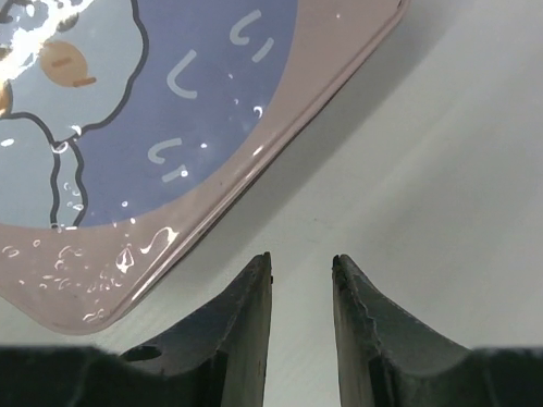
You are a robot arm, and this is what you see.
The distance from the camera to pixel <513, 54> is 0.220 m.
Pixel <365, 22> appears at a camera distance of 0.155 m.
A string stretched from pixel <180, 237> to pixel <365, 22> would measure 0.097 m.
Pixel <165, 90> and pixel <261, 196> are 0.084 m apart.
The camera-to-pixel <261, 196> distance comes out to 0.227 m.
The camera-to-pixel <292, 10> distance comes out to 0.154 m.
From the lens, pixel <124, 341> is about 0.237 m away.
